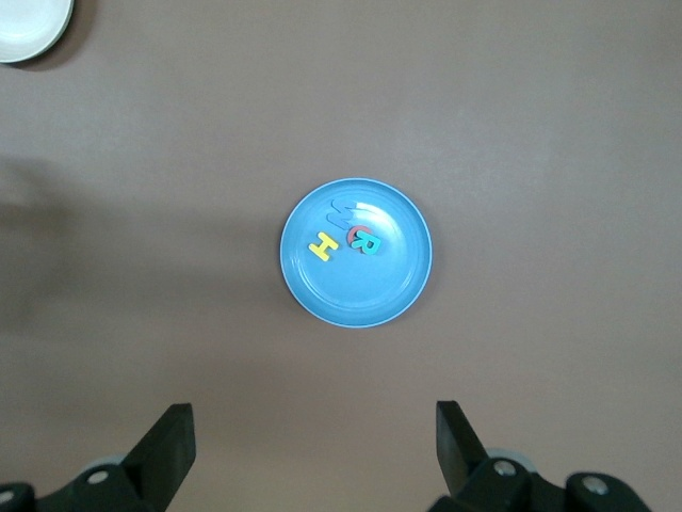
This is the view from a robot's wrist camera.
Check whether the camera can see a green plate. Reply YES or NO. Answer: NO
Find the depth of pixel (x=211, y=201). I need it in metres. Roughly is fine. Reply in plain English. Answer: 0.56 meters.
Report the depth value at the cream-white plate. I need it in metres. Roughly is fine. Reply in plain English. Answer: 0.54 meters, roughly.
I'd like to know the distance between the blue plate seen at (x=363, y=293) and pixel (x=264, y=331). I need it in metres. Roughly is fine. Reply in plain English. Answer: approx 0.15 meters
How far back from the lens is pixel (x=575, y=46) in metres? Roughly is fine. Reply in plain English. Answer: Depth: 0.50 meters.
